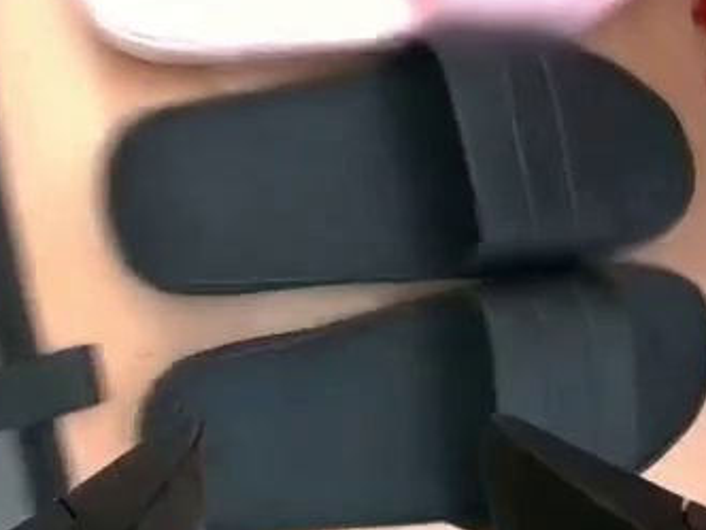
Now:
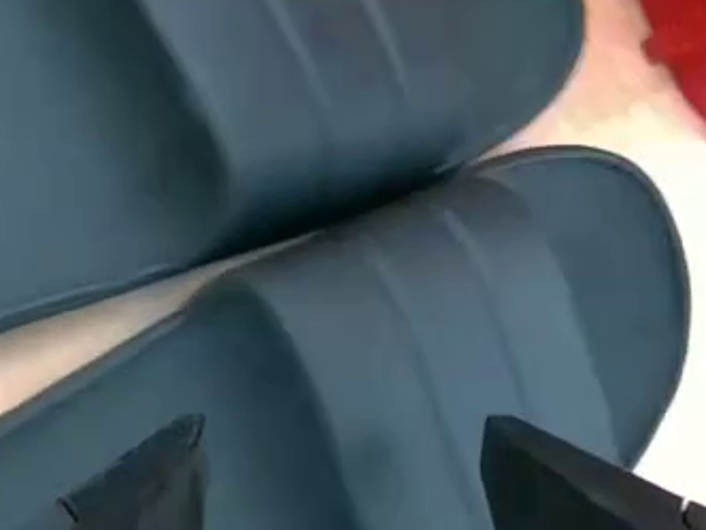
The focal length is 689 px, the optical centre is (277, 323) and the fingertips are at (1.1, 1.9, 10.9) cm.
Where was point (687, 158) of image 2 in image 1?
out of view
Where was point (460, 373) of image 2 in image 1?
[561, 382]
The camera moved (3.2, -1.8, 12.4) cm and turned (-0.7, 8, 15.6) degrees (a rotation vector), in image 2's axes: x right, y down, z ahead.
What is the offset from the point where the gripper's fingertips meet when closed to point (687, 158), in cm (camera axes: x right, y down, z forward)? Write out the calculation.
In image 1: out of view, so can't triangulate
Depth ≈ 19.8 cm
Right of the camera = (x - centre x) × depth / focal length = (687 - 277) × 19.8 / 689 = 11.8 cm
Down from the camera = (y - centre y) × depth / focal length = (158 - 323) × 19.8 / 689 = -4.7 cm
From the fingertips = (right, down, depth) - fingertips = (11.8, -4.7, 19.8) - (1.1, 1.9, 10.9) = (10.7, -6.6, 8.9) cm
If I closed now, would that point be between the fingertips? no
